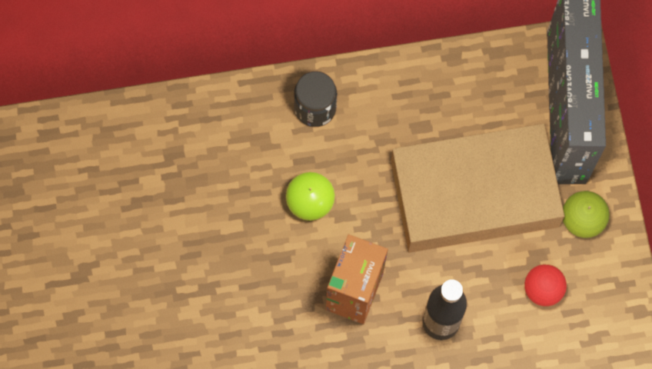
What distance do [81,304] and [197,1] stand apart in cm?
128.4

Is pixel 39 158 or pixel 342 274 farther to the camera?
pixel 39 158

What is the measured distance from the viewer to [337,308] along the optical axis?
312.4cm

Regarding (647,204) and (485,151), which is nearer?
(485,151)

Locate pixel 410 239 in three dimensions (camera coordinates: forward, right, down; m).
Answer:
(3.127, 0.132, 0.086)

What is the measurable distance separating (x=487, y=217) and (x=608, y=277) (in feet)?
0.74

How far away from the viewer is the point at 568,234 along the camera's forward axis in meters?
3.21

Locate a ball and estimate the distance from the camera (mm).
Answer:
[545,285], 3115 mm

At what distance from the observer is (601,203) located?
3.15 meters

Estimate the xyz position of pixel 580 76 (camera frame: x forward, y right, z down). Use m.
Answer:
(3.047, 0.389, -0.165)

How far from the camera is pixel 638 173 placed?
4.21 m

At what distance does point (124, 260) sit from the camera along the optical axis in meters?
3.18

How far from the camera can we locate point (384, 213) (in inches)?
126.40

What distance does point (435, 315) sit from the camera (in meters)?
3.02

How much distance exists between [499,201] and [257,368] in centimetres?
46.1

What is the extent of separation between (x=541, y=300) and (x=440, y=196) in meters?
0.23

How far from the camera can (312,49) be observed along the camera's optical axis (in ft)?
14.03

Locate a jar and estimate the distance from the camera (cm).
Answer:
(315, 99), 316.0 cm
